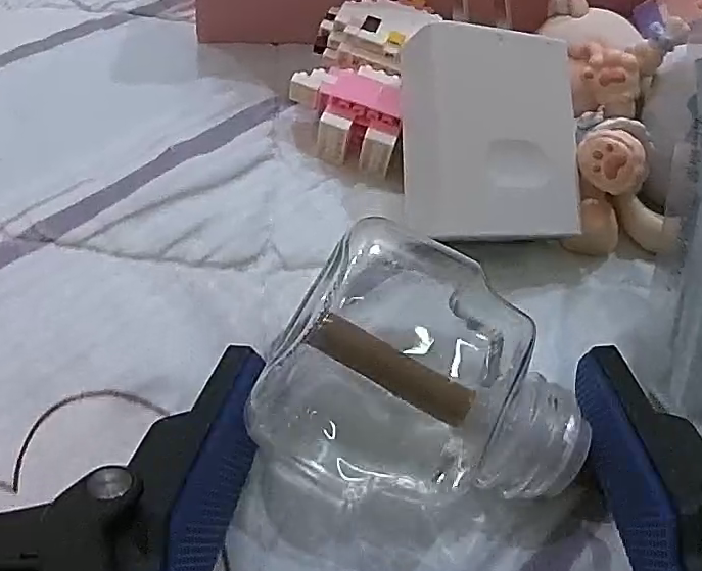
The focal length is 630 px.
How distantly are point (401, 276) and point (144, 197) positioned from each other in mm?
67

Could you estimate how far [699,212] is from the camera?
0.11m

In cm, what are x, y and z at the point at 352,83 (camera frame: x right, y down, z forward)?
(0.0, -5.1, 15.3)

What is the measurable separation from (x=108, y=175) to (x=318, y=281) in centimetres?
6.3

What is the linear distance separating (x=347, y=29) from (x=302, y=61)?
2.8cm

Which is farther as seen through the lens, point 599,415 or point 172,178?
point 172,178

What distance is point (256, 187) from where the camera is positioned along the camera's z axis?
151 millimetres

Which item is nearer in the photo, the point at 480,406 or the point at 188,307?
the point at 480,406

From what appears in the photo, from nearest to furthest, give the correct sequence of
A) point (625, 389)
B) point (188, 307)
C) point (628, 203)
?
point (625, 389) < point (188, 307) < point (628, 203)

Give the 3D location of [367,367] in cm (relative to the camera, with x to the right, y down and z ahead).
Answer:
(0.3, 1.4, 11.0)

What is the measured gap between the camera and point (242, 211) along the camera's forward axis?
0.479ft

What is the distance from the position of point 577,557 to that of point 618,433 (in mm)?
30

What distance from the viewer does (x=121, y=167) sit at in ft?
0.49

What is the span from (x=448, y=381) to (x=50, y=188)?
0.346 ft

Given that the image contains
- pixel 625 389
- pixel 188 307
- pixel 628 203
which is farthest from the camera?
pixel 628 203

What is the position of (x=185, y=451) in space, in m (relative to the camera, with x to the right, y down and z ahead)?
(-0.025, 0.025, 0.090)

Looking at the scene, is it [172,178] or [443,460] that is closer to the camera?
[443,460]

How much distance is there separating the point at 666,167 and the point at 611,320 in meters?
0.04

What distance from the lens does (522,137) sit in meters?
0.14

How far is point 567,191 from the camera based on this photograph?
5.40 inches

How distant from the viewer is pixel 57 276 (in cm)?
13.0

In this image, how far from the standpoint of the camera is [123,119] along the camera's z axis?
0.520ft

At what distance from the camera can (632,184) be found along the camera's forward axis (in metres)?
0.14
